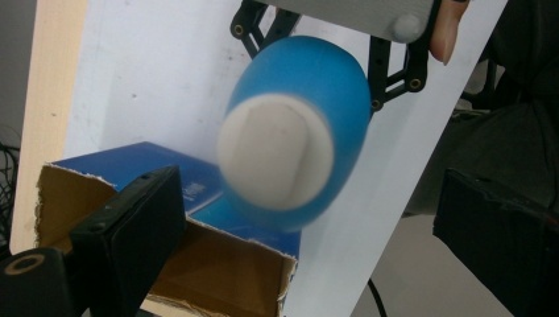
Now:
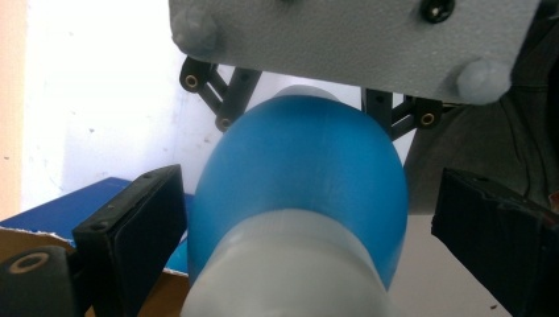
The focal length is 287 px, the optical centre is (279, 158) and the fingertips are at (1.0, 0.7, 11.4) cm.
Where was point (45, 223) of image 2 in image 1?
[92, 168]
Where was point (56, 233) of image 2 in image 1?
[102, 176]
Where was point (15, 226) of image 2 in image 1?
[68, 166]
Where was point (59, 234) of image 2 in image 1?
[105, 178]
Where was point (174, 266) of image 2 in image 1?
[206, 220]
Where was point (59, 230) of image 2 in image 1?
[105, 174]
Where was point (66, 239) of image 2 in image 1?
[111, 184]
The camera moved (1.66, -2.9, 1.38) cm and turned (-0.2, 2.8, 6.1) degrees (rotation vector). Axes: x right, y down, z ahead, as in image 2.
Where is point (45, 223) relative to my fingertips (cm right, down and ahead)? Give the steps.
Match in image 1: (92, 168)
Lens distortion: small
With the camera's turn undone = (92, 168) rotated by (0.2, -2.8, -6.1) degrees = (74, 189)
Disparity in y = 189 - 223 = -34 px
Pixels from centre = 189 - 158 = 31 px
Depth = (focal length × move down - pixels from centre × move ahead) / disparity = (287 × (-2.9) - 31 × 1.38) / (-34) = (-832.3 - 42.78) / (-34) = -875.08 / (-34) = 25.7 cm
Right of the camera ≈ -21.2 cm
Down from the camera ≈ 5.9 cm
Offset = (right, down, depth) - fingertips = (-21.2, 5.9, 25.7) - (1.0, 0.7, 11.4) = (-22.2, 5.2, 14.3) cm
Would the fingertips close on that exact spot? no
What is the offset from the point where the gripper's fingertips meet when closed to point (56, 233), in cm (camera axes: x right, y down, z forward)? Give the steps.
Match in image 1: (102, 176)
Lens distortion: small
With the camera's turn undone = (102, 176) rotated by (0.2, -2.8, -6.1) degrees = (85, 196)
Disparity in y = 196 - 233 = -37 px
Pixels from centre = 196 - 158 = 38 px
Depth = (focal length × move down - pixels from centre × move ahead) / disparity = (287 × (-2.9) - 38 × 1.38) / (-37) = (-832.3 - 52.44) / (-37) = -884.74 / (-37) = 23.9 cm
Right of the camera ≈ -18.9 cm
Down from the camera ≈ 6.2 cm
Offset = (right, down, depth) - fingertips = (-18.9, 6.2, 23.9) - (1.0, 0.7, 11.4) = (-19.9, 5.5, 12.5) cm
Would the fingertips close on that exact spot? no
